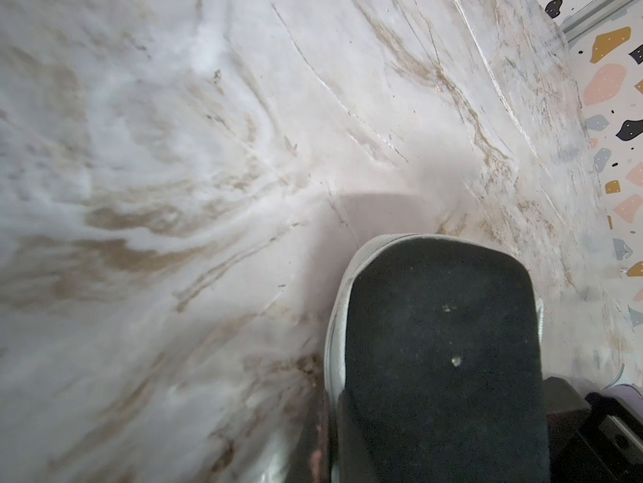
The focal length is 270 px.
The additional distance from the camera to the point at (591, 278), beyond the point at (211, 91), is 0.224 m.
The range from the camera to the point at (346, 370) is 0.089 m.
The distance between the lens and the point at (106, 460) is 0.072 m.
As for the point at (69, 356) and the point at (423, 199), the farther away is the point at (423, 199).
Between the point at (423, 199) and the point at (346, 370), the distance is 0.114 m.
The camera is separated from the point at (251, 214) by 0.105 m.
